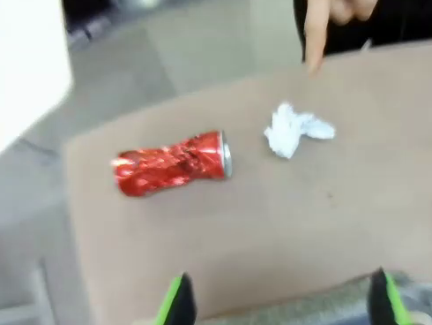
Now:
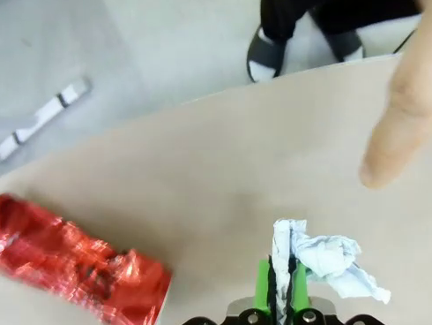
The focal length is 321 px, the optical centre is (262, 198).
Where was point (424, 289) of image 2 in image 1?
[398, 178]
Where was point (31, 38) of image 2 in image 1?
[110, 114]
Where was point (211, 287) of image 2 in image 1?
[258, 166]
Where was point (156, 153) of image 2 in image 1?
[234, 95]
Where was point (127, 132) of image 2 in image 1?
[220, 86]
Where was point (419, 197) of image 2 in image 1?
[377, 117]
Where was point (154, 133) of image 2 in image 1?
[234, 87]
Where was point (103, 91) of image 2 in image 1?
hidden
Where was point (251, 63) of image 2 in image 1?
hidden
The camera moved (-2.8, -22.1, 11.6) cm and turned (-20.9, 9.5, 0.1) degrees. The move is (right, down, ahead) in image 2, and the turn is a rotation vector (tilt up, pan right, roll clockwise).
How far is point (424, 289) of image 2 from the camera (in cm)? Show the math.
Same point in image 1: (398, 178)
Lens distortion: too large to triangulate
Estimated depth ≈ 22.4 cm
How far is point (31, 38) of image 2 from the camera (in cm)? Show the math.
Same point in image 1: (110, 114)
Lens distortion: too large to triangulate
Estimated depth ≈ 89.8 cm
